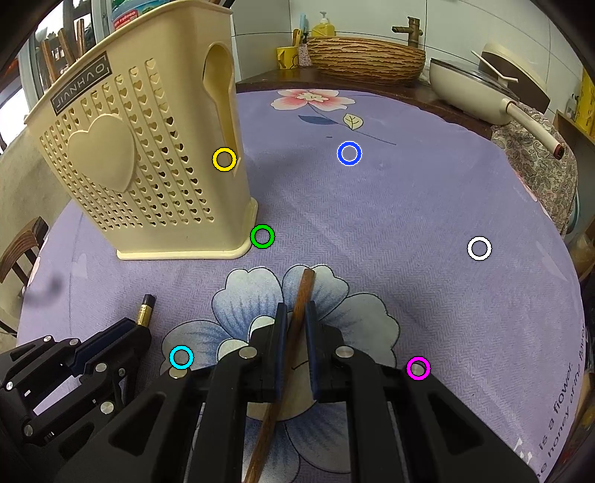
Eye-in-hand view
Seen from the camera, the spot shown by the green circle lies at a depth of 0.17 metres.
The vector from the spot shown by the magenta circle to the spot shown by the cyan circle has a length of 0.12 metres.
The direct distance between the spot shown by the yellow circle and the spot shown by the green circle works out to 0.07 metres.
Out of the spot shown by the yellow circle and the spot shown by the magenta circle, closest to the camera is the spot shown by the magenta circle.
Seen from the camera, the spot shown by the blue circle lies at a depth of 0.23 metres.
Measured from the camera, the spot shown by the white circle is 0.14 metres away.
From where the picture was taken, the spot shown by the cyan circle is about 0.11 metres away.
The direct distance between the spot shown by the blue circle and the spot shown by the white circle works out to 0.16 metres.
